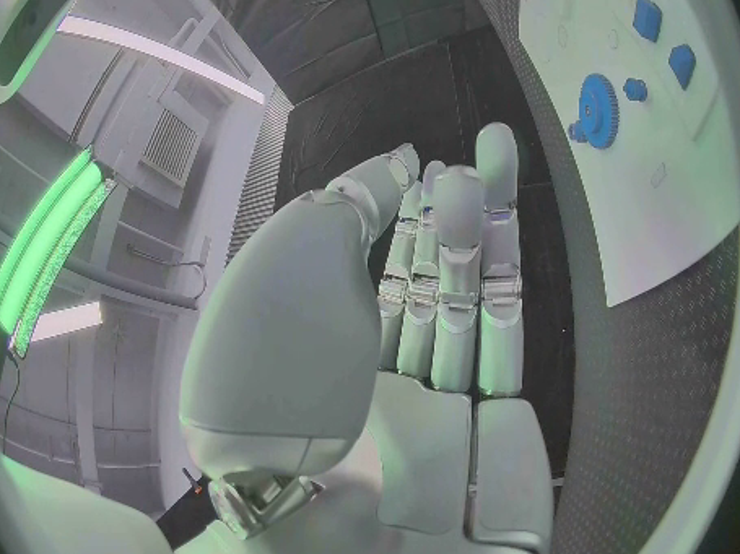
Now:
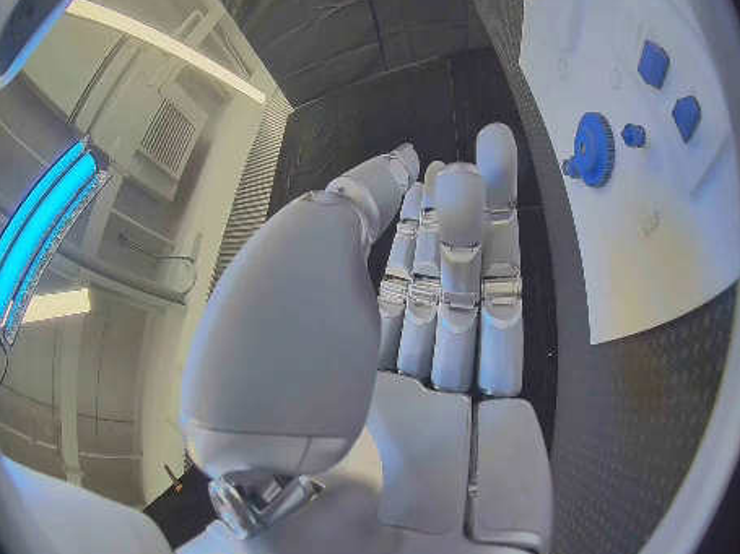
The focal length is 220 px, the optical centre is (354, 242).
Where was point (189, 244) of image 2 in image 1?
[197, 249]
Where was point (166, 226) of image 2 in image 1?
[174, 234]
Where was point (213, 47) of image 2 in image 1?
[210, 53]
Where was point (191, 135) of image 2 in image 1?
[193, 142]
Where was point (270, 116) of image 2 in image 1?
[271, 116]
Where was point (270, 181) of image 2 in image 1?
[275, 179]
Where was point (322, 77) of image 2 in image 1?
[321, 71]
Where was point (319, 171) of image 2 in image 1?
[323, 165]
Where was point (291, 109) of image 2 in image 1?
[292, 107]
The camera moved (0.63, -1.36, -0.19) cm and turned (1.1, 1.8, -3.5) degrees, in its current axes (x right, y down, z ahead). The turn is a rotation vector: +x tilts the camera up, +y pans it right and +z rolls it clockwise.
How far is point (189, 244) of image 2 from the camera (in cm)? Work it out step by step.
Same point in image 1: (197, 249)
Lens distortion: too large to triangulate
Estimated depth ≈ 148.4 cm
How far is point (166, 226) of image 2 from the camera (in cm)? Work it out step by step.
Same point in image 1: (174, 234)
Lens distortion: too large to triangulate
Estimated depth ≈ 155.5 cm
